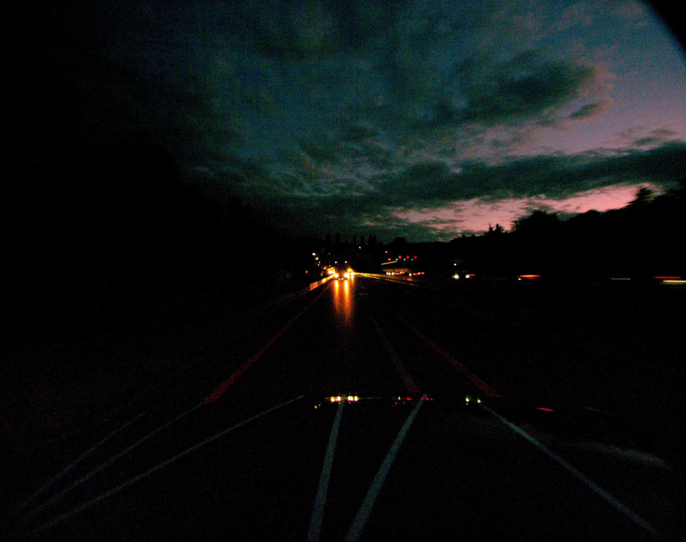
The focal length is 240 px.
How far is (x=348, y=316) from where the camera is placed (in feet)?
29.0

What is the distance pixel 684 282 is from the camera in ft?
66.4

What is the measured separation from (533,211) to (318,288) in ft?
206

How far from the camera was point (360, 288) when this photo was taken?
68.1 ft

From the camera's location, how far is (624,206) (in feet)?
128

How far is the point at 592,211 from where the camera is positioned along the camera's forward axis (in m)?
47.7

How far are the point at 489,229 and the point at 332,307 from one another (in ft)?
248

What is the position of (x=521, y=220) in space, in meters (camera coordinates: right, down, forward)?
(50.03, -15.08, 67.89)

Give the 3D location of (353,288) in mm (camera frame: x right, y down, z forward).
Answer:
(805, 1331, 21788)

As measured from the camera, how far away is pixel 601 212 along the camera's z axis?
156ft

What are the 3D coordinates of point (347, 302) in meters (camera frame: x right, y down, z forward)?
(0.18, 1.50, 12.65)

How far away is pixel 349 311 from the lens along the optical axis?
980 centimetres

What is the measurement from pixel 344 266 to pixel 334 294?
1156 inches

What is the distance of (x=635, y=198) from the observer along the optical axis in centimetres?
3766

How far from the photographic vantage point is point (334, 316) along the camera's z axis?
8.85 metres
